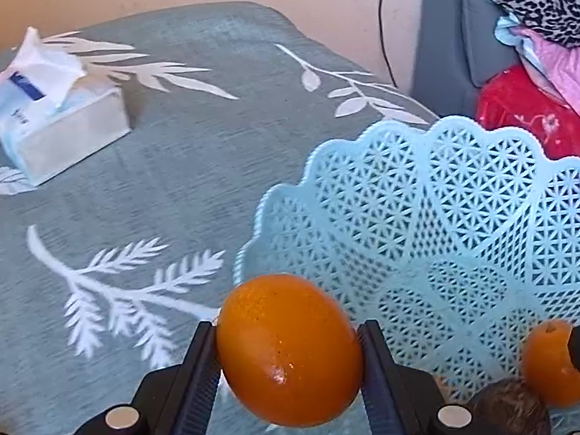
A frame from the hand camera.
Operator: In a copy of this image mirrored left-to-right, is the dark purple fruit at (509, 405) to the left or right of the round orange citrus fruit at (286, 341)?
Robot: left
Operator: Suppose the image is rotated so its left edge becomes the top edge. Would the dark purple fruit at (509, 405) be above or below the round orange citrus fruit at (286, 341)?
Robot: below
